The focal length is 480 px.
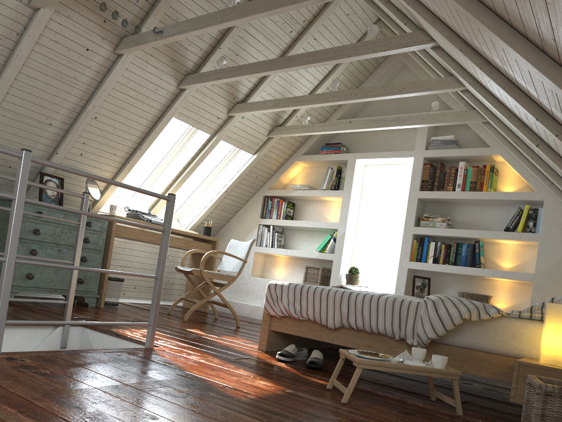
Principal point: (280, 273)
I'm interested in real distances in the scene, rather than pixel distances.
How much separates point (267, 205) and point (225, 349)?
2888 millimetres

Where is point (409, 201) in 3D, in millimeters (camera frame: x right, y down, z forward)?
(1196, -672, 4486)

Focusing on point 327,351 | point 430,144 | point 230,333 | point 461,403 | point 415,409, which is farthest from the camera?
point 430,144

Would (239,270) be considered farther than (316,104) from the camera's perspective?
Yes

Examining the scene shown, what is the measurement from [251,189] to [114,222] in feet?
5.85

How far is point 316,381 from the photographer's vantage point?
91.7 inches

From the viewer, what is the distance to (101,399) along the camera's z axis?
153cm

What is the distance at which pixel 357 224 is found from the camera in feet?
16.4

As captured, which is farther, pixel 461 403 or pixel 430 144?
pixel 430 144

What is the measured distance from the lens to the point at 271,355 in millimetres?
2919

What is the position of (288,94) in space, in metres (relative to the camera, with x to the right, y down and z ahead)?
(0.07, -1.69, 4.54)

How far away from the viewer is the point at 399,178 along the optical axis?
193 inches

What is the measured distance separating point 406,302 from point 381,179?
2.86m

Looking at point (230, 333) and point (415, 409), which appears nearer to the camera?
point (415, 409)

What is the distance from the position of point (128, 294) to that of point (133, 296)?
0.20 ft

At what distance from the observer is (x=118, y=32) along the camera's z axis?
3.31 m

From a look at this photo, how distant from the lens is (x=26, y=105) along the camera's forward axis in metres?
3.43

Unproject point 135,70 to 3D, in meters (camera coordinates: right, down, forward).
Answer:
(-1.08, -1.52, 3.60)

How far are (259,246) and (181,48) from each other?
7.76ft

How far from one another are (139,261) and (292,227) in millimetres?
1685

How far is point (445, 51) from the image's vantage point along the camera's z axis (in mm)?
2677

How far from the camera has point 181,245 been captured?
191 inches

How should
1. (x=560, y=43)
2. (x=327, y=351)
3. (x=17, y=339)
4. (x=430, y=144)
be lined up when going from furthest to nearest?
1. (x=430, y=144)
2. (x=327, y=351)
3. (x=17, y=339)
4. (x=560, y=43)
